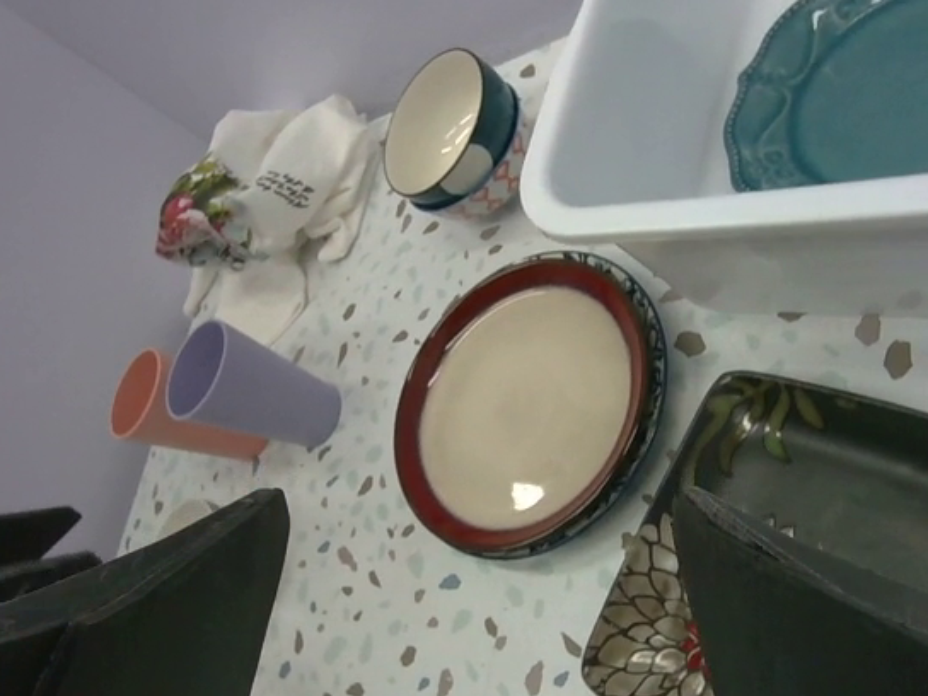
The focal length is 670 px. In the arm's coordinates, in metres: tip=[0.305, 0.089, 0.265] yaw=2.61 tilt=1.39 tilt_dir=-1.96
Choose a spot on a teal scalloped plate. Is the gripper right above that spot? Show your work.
Teal scalloped plate: at (857, 89)
Going straight down, the gripper lands at: (801, 636)
Offset right in the picture ~ 0.096 m
Offset up in the picture ~ 0.286 m
Picture right, in the arm's axes = (cos(yaw), sin(yaw)) = (cos(2.61), sin(2.61)) = (-0.862, 0.507)
Picture up, in the arm's axes = (-sin(yaw), cos(yaw)) = (-0.507, -0.862)
Move = offset right * picture right + offset up * picture up = 0.096 * (-0.862, 0.507) + 0.286 * (-0.507, -0.862) = (-0.228, -0.198) m
New position = tip + move = (0.305, 0.089) + (-0.228, -0.198) = (0.077, -0.109) m
Length of the move = sqrt((-0.228)**2 + (-0.198)**2) = 0.302 m
Lined up (within 0.02 m)? 0.302 >= 0.02, so no
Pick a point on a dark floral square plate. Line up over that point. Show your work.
Dark floral square plate: at (891, 487)
Going straight down, the gripper lands at: (801, 636)
Offset right in the picture ~ 0.056 m
Offset up in the picture ~ 0.059 m
Picture right, in the arm's axes = (cos(yaw), sin(yaw)) = (cos(2.61), sin(2.61)) = (-0.862, 0.507)
Picture up, in the arm's axes = (-sin(yaw), cos(yaw)) = (-0.507, -0.862)
Move = offset right * picture right + offset up * picture up = 0.056 * (-0.862, 0.507) + 0.059 * (-0.507, -0.862) = (-0.078, -0.022) m
New position = tip + move = (0.305, 0.089) + (-0.078, -0.022) = (0.227, 0.067) m
Length of the move = sqrt((-0.078)**2 + (-0.022)**2) = 0.081 m
Lined up to begin with (within 0.02 m)? 0.081 >= 0.02, so no
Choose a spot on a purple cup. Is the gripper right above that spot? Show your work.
Purple cup: at (227, 382)
Going straight down, the gripper lands at: (801, 636)
Offset right in the picture ~ -0.344 m
Offset up in the picture ~ 0.205 m
Picture right, in the arm's axes = (cos(yaw), sin(yaw)) = (cos(2.61), sin(2.61)) = (-0.862, 0.507)
Picture up, in the arm's axes = (-sin(yaw), cos(yaw)) = (-0.507, -0.862)
Move = offset right * picture right + offset up * picture up = -0.344 * (-0.862, 0.507) + 0.205 * (-0.507, -0.862) = (0.193, -0.351) m
New position = tip + move = (0.305, 0.089) + (0.193, -0.351) = (0.498, -0.262) m
Length of the move = sqrt(0.193**2 + (-0.351)**2) = 0.401 m
Lined up (within 0.02 m)? 0.401 >= 0.02, so no
